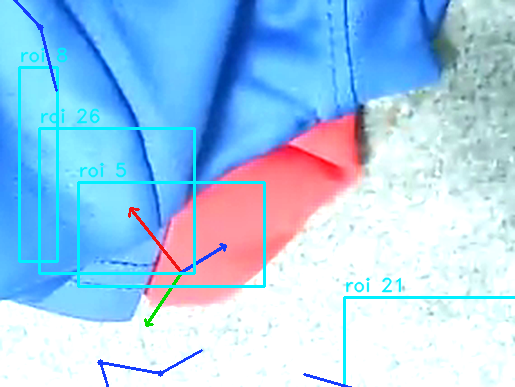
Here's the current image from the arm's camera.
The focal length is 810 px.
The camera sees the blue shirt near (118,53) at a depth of 16 centimeters.
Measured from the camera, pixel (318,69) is 18 centimeters away.
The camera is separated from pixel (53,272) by 17 centimeters.
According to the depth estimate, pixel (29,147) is 16 centimeters from the camera.
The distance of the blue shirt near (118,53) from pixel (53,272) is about 5 centimeters.
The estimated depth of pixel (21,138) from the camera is 16 centimeters.
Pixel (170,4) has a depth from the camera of 16 centimeters.
